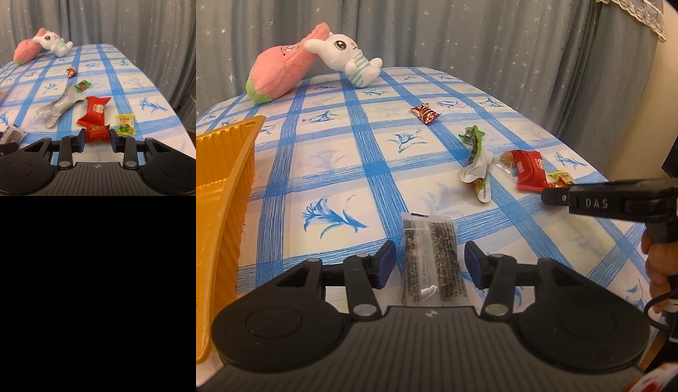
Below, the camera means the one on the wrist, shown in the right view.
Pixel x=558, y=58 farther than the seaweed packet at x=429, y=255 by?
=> 71.9 centimeters
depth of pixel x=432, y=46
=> 73.2 centimeters
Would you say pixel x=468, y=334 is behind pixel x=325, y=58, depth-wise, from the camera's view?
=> No
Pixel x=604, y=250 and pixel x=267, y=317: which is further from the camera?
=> Pixel x=604, y=250
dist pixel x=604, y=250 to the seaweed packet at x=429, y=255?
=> 19.9 centimeters
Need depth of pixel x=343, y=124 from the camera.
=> 32.5 centimeters
